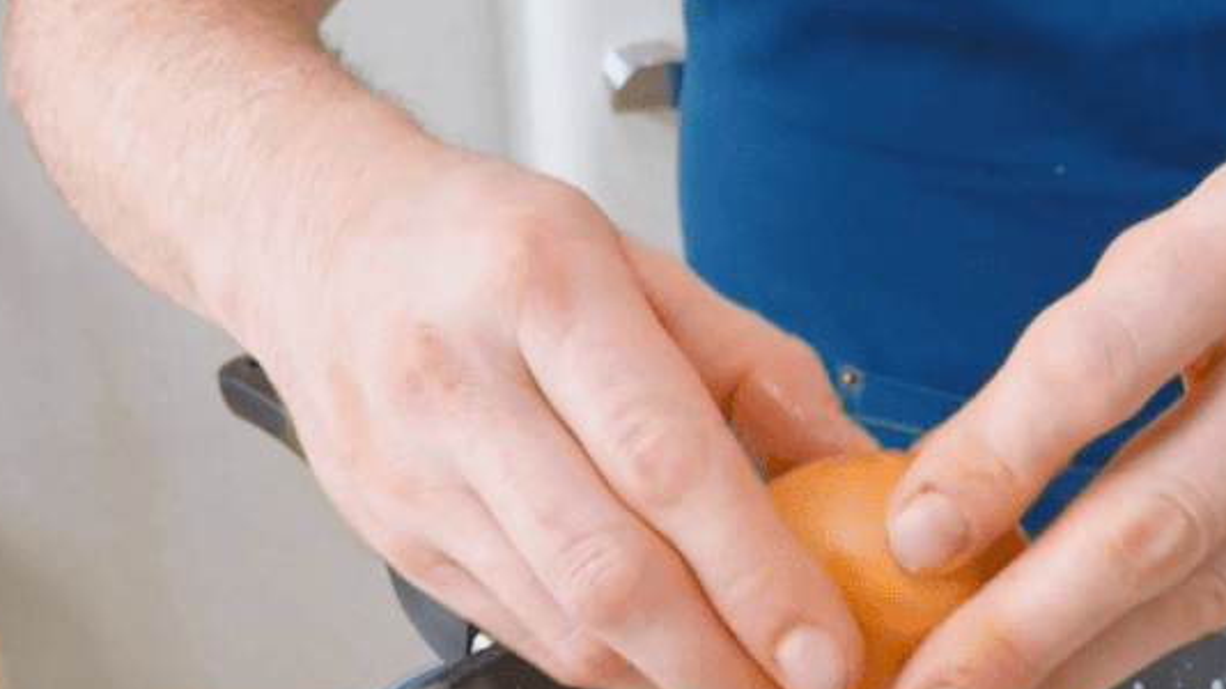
Q1. What is the depth value of the brown eggshell?
[A] 1.06 m [B] 1.67 m [C] 0.43 m [D] 0.68 m
A1. D

Q2. What is the depth value of the spot at (455, 260)?
[A] 4.38 m [B] 0.65 m [C] 1.23 m [D] 2.32 m
A2. B

Q3. What is the depth value of the spot at (701, 488)?
[A] 0.63 m [B] 2.89 m [C] 1.05 m [D] 1.74 m
A3. A

Q4. What is the depth value of the spot at (979, 37)?
[A] 0.48 m [B] 4.34 m [C] 2.08 m [D] 1.00 m
A4. D

Q5. What is the depth value of the spot at (405, 352)?
[A] 0.98 m [B] 0.65 m [C] 1.47 m
A5. B

Q6. Can you measure the spot at (455, 260) to the brown eggshell located at (868, 559)?
[A] 0.12 m [B] 0.17 m
A6. A

Q7. How long would a straight line from the spot at (979, 37) to the spot at (405, 352) be?
[A] 0.24 m [B] 0.15 m [C] 0.41 m
A7. C

